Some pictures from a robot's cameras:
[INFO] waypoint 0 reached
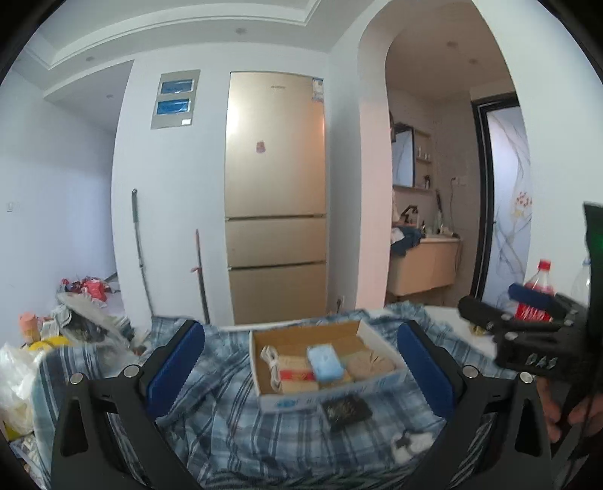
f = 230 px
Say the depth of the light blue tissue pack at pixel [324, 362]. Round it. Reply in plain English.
Roughly 33 cm.
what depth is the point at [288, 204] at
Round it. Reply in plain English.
The camera is 115 cm from the point at [288, 204].
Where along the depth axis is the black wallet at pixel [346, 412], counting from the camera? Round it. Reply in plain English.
Somewhere near 25 cm.
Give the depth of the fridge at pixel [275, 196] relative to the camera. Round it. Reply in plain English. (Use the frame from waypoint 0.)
113 cm from the camera.
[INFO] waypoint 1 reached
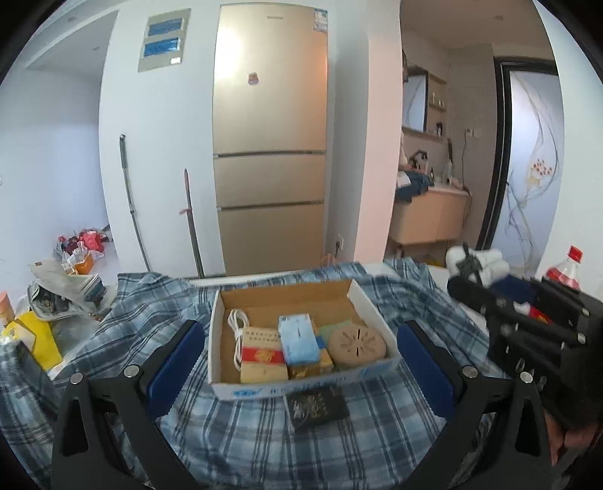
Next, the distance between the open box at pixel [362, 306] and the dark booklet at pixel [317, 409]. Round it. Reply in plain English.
Looks like 20 cm.
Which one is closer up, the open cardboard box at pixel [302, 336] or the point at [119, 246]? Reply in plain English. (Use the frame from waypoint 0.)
The open cardboard box at pixel [302, 336], it seems.
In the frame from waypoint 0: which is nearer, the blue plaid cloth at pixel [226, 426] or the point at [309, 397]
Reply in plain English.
The blue plaid cloth at pixel [226, 426].
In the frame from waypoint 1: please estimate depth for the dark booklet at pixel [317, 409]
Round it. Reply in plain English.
Approximately 21 cm.
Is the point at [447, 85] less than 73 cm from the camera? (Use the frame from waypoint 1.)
no
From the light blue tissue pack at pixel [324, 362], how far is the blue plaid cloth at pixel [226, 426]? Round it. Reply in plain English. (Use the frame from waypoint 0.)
approx 18 cm
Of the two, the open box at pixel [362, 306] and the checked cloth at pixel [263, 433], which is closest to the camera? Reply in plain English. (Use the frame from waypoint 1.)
the checked cloth
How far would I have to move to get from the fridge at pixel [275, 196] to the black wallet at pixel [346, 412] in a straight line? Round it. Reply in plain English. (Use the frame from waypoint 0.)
My estimate is 102 cm.
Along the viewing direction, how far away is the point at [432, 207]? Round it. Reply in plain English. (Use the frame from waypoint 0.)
Roughly 204 cm.
